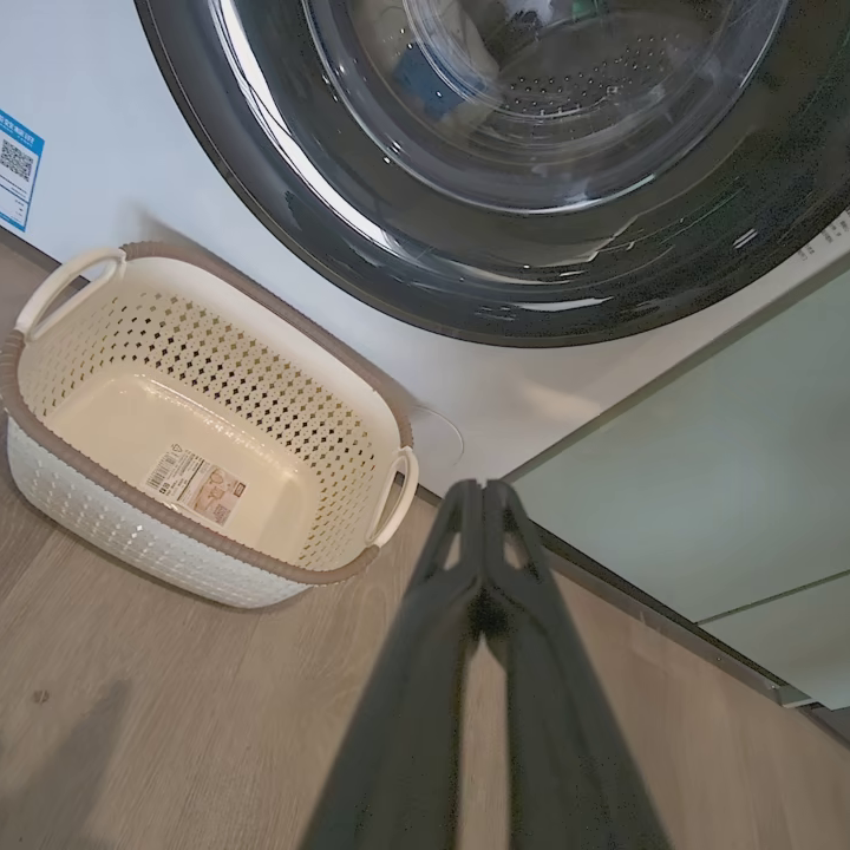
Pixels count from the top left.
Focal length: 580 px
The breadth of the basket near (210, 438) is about 29.8 centimeters.
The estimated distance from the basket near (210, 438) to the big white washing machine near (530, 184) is 38.9 centimeters.
